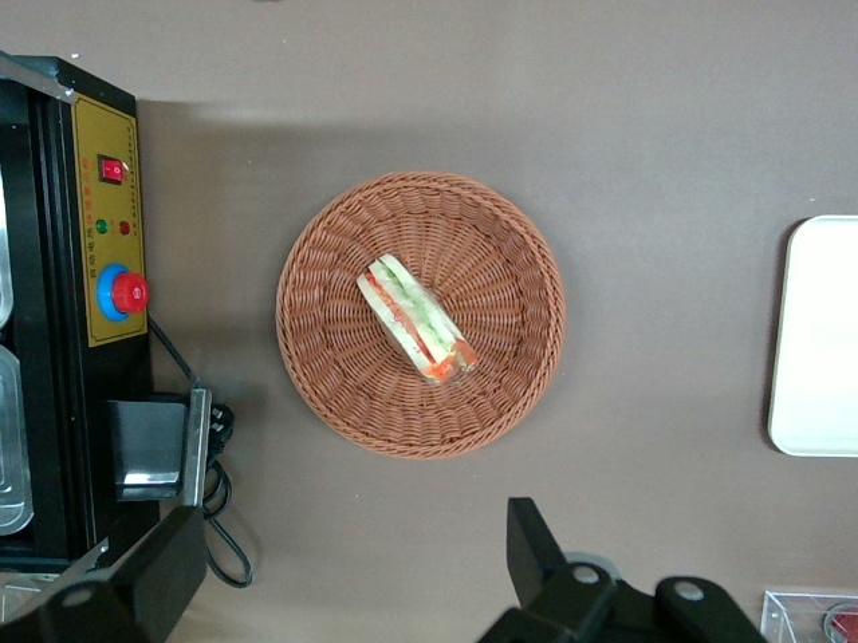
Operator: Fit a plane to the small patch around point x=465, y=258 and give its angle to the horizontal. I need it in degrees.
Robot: ~4 degrees
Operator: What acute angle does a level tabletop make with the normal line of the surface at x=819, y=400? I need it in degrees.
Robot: ~88 degrees
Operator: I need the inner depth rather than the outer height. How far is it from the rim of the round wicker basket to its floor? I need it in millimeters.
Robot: ~43 mm
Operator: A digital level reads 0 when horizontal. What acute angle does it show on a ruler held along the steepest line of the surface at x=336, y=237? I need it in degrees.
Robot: ~55 degrees
